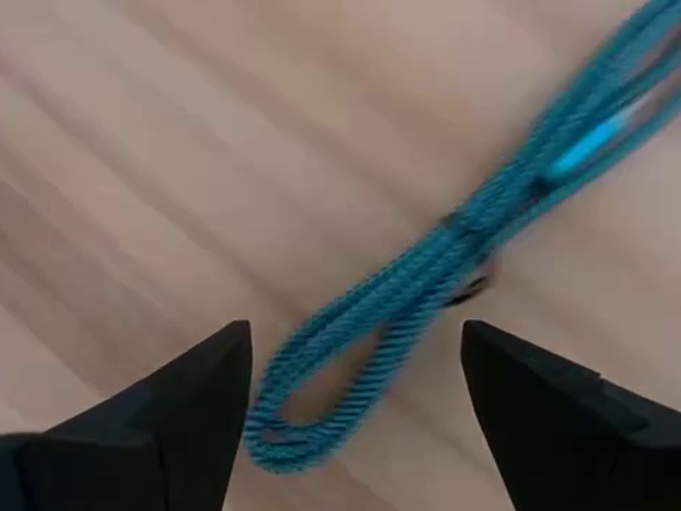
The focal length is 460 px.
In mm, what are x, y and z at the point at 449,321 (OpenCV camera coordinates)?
(28, 17, 120)

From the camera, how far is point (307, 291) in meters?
0.12

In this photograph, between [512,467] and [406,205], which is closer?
[512,467]

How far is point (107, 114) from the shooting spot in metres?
0.12

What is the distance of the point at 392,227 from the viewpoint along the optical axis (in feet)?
0.40

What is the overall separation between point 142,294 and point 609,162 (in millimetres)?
125

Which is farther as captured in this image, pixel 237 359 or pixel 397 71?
pixel 397 71

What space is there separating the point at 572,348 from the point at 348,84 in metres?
0.09

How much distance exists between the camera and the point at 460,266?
11.4 cm

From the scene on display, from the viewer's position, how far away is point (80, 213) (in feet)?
0.40

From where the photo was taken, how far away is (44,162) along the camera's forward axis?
122 mm

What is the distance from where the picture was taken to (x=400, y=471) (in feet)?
0.39

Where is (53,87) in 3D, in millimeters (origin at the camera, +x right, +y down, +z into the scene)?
(-79, -46, 123)

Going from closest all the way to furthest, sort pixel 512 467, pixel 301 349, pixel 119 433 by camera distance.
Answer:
1. pixel 119 433
2. pixel 512 467
3. pixel 301 349

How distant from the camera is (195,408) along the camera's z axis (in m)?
0.07

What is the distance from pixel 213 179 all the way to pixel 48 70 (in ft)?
0.18

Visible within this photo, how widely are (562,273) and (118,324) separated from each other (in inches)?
4.63

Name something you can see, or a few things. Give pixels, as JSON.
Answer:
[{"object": "teal-blue bundled cable", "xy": [480, 243]}]
